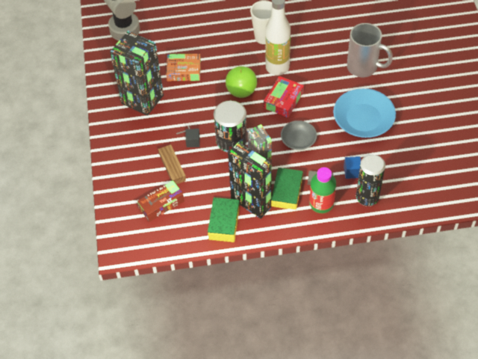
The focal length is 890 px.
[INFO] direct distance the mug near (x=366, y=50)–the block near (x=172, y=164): 0.5 m
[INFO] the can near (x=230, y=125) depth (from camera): 2.0 m
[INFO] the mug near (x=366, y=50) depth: 2.1 m
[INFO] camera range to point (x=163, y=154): 2.1 m
